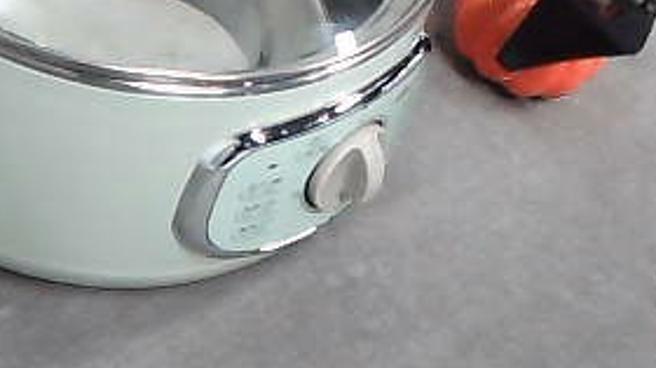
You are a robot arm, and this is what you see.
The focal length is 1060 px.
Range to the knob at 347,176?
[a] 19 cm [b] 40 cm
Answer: b
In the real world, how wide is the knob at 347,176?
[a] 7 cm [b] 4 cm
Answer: b
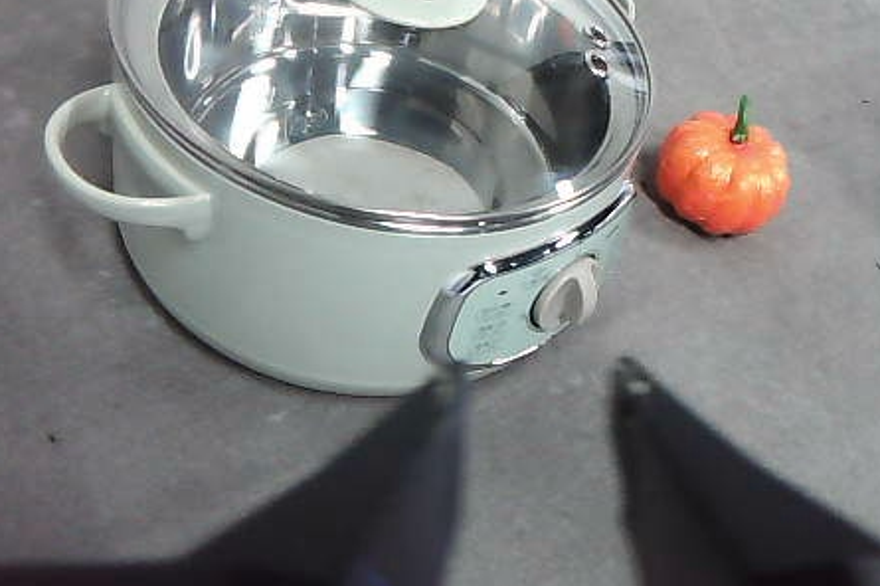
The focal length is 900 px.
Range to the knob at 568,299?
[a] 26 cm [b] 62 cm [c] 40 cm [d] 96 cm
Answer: c
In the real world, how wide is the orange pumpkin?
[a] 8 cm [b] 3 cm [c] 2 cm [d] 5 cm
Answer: a
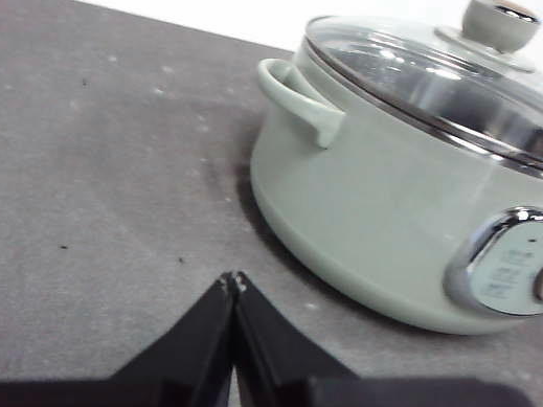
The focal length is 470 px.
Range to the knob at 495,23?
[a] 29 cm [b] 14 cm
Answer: a
